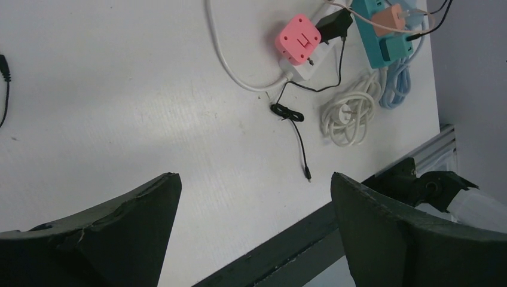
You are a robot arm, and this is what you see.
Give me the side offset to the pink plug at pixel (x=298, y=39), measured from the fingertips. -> 0.06m to the right
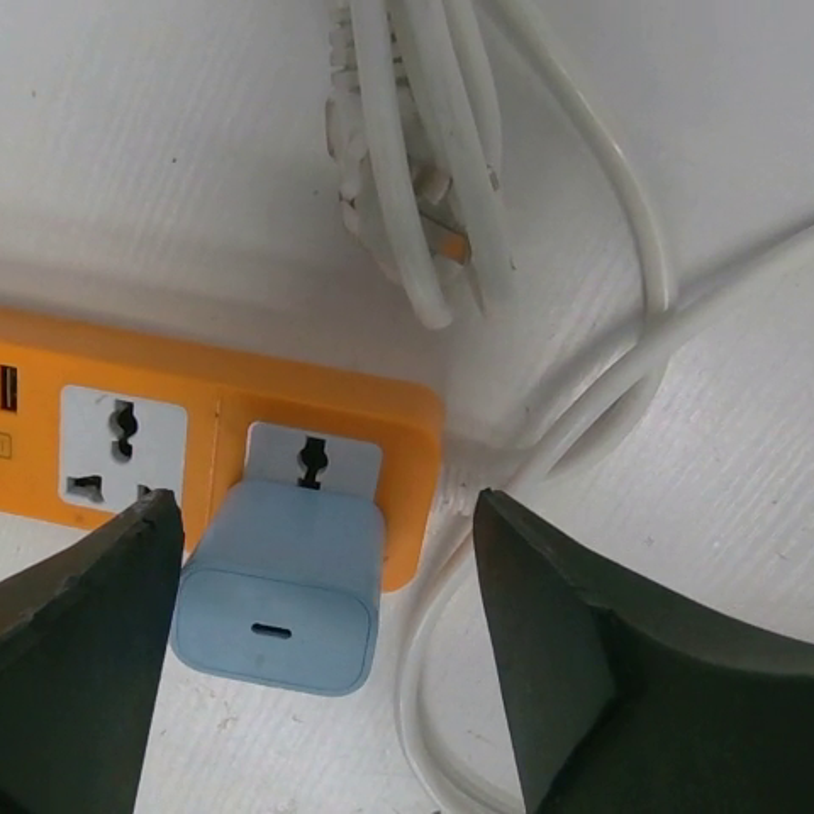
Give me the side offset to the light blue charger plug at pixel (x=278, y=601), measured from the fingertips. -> 0.01m to the left
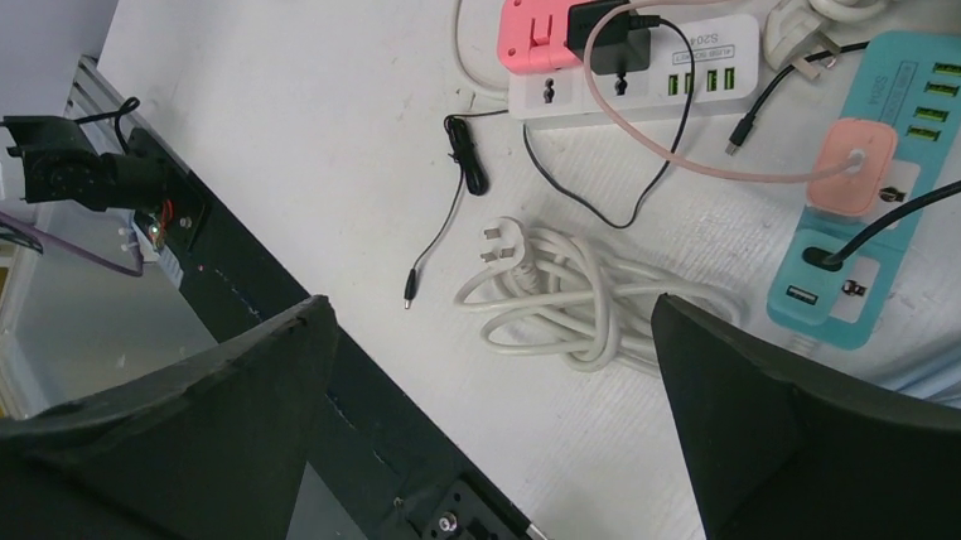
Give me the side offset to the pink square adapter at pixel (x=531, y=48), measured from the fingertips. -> 0.02m to the right
